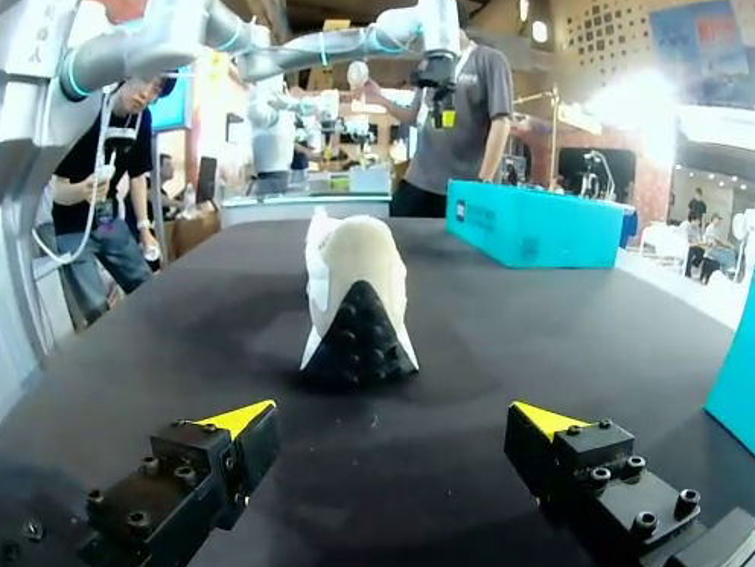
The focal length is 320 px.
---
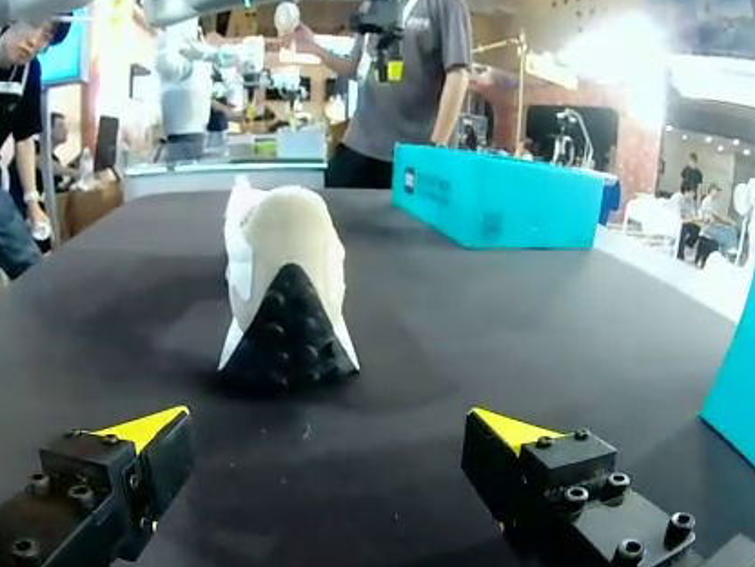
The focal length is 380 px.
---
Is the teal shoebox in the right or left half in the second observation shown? right
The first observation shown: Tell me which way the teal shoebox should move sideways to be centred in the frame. left
